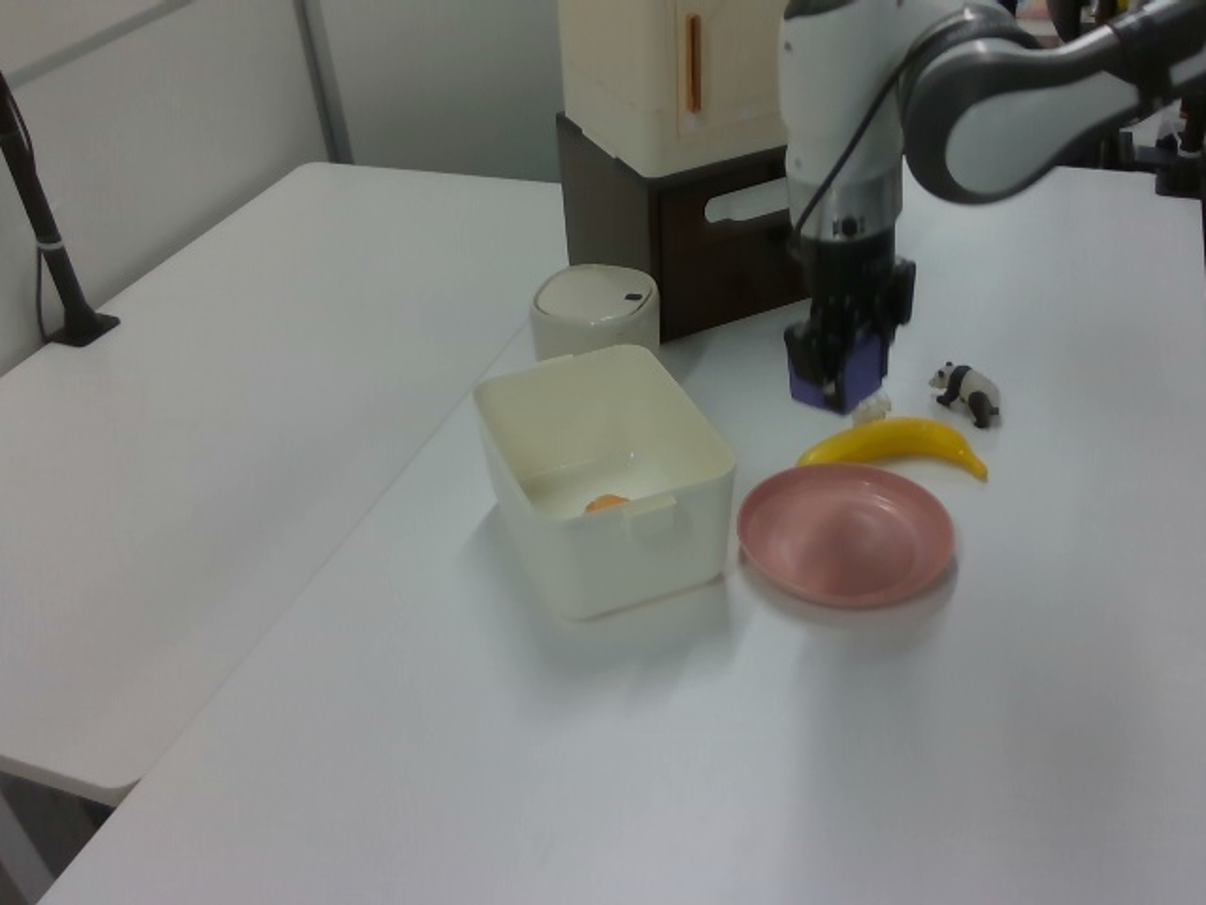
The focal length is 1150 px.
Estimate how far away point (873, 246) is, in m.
0.891
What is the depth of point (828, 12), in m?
0.779
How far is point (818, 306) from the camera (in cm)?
93.8
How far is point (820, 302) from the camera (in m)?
0.933
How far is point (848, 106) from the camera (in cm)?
80.9
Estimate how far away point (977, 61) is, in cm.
73.4
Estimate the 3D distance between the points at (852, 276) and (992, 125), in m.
0.198
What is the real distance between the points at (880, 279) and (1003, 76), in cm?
21.9
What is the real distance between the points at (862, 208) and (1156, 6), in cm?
22.9
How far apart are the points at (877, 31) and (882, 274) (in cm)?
19.7
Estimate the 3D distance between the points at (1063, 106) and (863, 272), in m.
0.212
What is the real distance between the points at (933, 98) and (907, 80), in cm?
6.6
